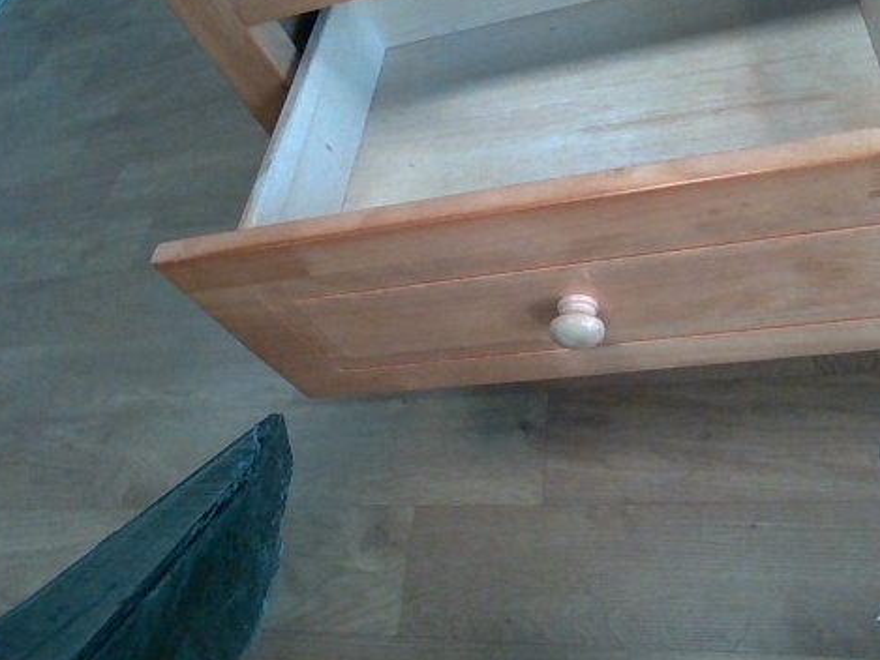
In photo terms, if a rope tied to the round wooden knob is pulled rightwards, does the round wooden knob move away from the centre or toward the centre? away from the centre
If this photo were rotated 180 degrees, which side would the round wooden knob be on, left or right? left
